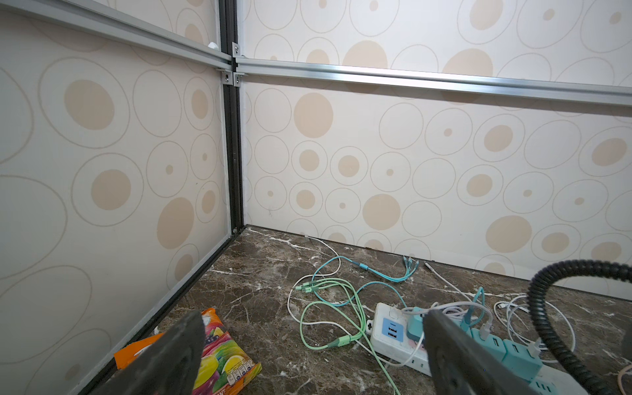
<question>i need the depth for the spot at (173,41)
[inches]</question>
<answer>~14.7 inches</answer>
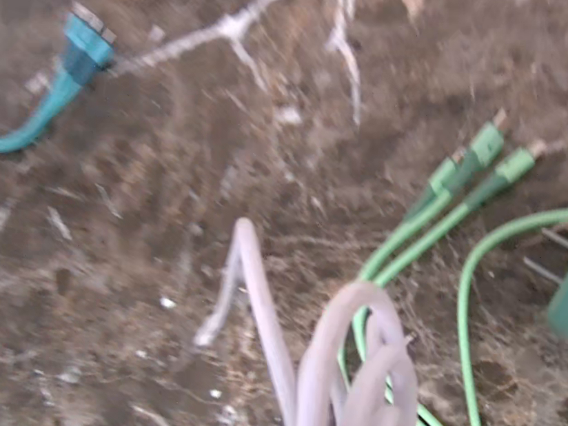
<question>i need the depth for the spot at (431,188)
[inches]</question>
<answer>~7.8 inches</answer>
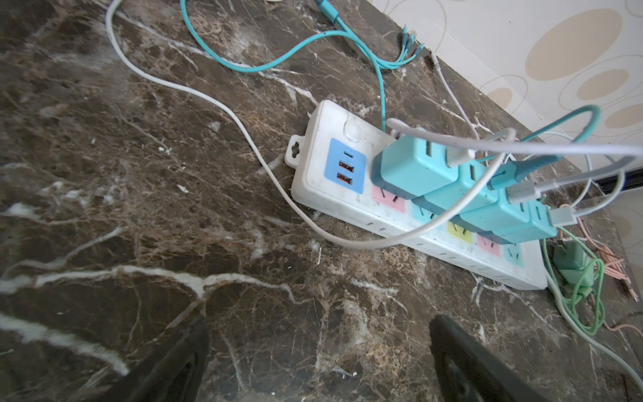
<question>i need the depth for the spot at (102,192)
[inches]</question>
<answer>~5.0 inches</answer>
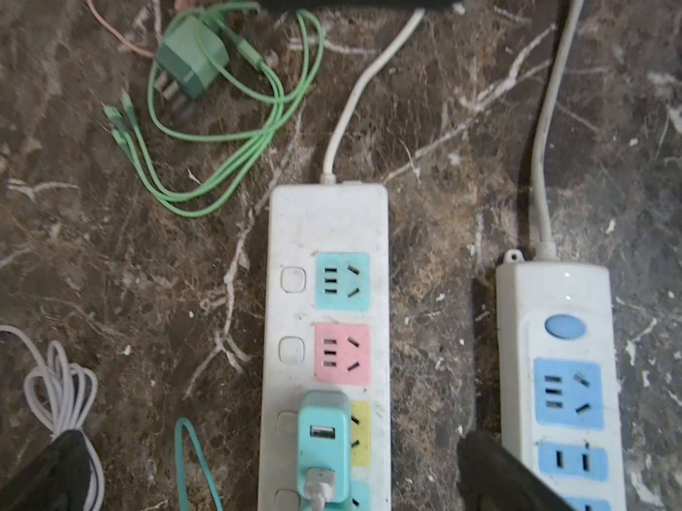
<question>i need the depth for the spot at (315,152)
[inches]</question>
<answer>~11.2 inches</answer>
